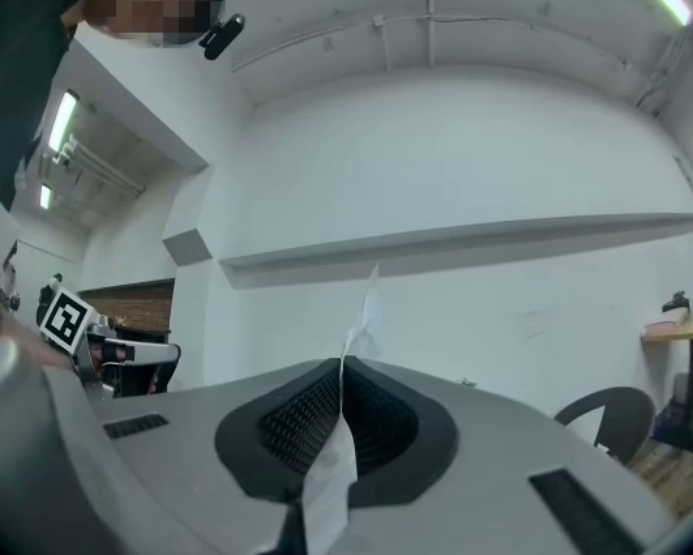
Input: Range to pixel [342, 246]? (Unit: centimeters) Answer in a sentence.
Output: Pixel [342, 246] has a depth from the camera of 95.2 centimeters.
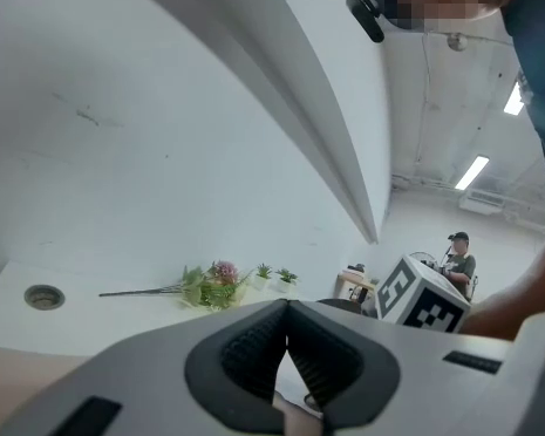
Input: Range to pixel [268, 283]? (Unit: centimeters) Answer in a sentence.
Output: Pixel [268, 283] has a depth from the camera of 62.3 centimeters.
